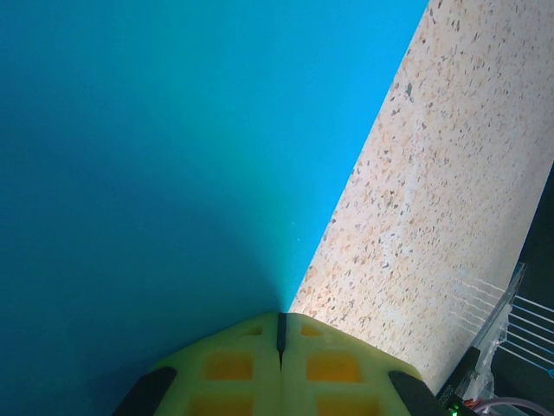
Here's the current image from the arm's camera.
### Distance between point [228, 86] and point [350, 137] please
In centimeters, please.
Around 4.2 cm.

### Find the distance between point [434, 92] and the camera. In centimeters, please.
It's 11.9 cm away.

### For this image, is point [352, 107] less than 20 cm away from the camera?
yep

